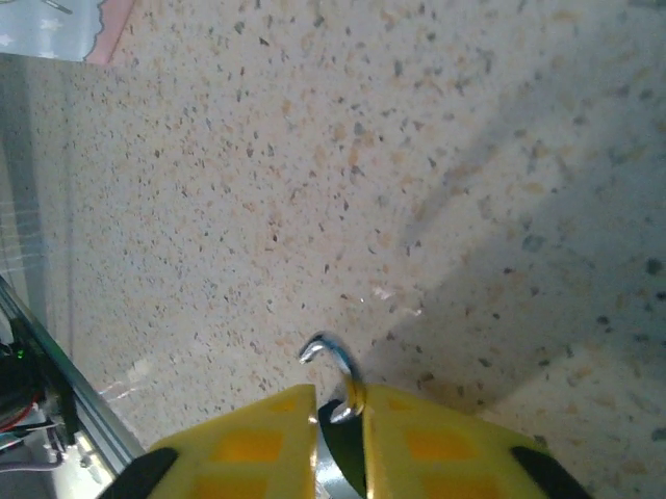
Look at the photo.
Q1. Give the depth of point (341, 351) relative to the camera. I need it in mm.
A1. Roughly 111 millimetres.

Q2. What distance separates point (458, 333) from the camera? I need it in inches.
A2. Somewhere near 3 inches.

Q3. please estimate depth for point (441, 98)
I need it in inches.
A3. Close to 3 inches.

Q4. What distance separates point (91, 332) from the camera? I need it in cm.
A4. About 29 centimetres from the camera.

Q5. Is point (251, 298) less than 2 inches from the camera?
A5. no

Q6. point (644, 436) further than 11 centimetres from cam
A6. no

